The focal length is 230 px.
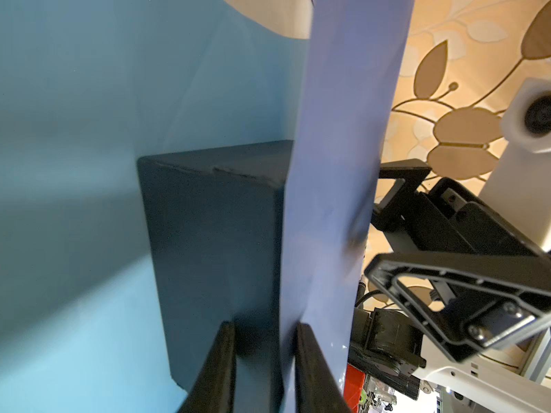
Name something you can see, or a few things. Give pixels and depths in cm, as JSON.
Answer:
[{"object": "black gift box", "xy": [216, 232], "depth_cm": 8.2}]

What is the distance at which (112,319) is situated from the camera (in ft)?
0.329

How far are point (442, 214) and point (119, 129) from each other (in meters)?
0.213

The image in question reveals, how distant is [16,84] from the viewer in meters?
0.063

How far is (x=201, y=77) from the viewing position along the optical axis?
0.114 metres

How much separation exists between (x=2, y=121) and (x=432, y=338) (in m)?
0.208

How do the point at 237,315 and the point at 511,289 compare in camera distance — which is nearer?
the point at 237,315

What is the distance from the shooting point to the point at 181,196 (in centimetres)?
8.7

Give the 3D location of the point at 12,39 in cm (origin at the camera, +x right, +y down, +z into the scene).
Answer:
(-7.2, -4.3, 6.0)

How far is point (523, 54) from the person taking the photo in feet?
1.533

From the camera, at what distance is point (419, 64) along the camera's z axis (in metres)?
0.551

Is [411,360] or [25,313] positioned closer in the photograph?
[25,313]

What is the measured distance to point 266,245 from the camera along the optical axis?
0.070 m

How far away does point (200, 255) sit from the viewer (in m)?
0.090

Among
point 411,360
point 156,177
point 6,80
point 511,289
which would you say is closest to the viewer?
point 6,80

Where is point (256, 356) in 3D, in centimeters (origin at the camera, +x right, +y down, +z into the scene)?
(-0.7, 5.1, 8.3)

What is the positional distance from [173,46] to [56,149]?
61 mm

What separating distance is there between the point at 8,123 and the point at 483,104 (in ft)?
2.355
